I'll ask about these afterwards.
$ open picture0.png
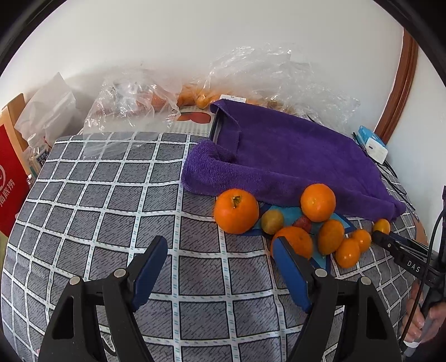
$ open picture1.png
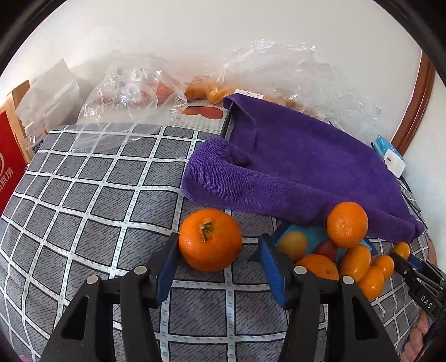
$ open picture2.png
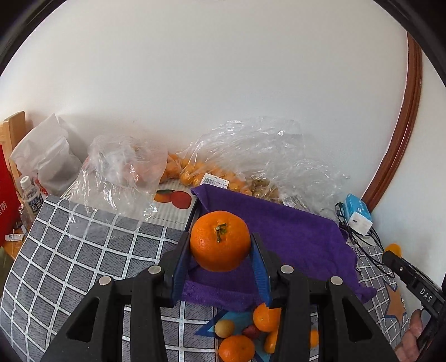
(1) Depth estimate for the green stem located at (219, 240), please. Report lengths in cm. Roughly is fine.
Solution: 10 centimetres
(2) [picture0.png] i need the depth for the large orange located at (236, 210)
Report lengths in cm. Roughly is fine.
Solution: 14 centimetres
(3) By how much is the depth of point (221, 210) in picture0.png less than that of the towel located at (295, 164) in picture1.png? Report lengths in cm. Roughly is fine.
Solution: 6 centimetres
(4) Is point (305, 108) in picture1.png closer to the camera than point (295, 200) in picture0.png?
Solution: No
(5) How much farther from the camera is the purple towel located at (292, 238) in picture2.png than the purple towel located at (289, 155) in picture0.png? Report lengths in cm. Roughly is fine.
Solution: 6 centimetres
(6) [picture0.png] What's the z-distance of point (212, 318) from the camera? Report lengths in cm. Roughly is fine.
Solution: 11 centimetres
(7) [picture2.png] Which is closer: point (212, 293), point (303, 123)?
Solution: Point (212, 293)
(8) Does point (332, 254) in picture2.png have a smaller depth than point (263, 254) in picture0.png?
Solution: No
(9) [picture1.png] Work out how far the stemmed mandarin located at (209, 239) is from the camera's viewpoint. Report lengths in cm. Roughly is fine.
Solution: 10 centimetres
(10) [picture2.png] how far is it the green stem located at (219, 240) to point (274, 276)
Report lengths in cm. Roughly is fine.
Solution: 4 centimetres
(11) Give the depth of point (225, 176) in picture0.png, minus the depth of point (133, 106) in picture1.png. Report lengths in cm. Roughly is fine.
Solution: -3 centimetres
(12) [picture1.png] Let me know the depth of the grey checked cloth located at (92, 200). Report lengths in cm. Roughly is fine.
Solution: 13 centimetres
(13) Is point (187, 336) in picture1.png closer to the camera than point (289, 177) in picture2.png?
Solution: Yes
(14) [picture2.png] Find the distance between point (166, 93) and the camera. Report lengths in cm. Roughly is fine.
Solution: 35 centimetres
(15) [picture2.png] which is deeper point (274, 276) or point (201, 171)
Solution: Point (201, 171)
